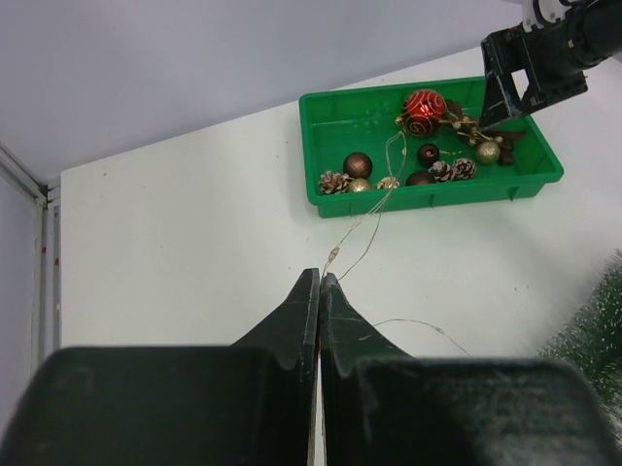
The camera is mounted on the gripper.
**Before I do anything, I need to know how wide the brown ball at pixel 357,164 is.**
1.8 in

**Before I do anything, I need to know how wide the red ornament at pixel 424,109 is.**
2.6 in

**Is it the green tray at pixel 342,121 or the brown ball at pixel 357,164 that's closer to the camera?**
the brown ball

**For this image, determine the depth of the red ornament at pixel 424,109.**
24.7 in

